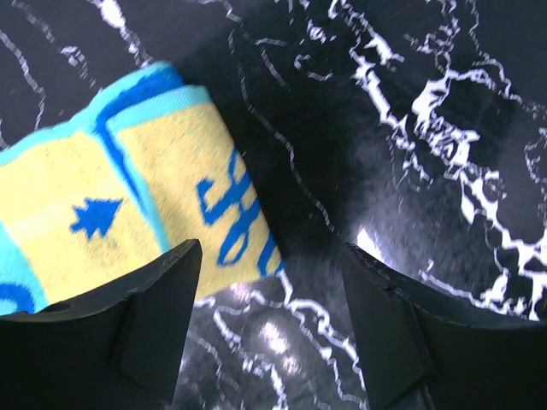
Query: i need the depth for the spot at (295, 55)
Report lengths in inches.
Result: 7.6 inches
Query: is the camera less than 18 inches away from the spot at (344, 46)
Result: yes
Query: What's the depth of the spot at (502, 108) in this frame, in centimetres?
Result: 18.5 centimetres
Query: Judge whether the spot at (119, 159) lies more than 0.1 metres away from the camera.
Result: yes
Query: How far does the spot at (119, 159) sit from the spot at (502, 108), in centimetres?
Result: 22.1 centimetres
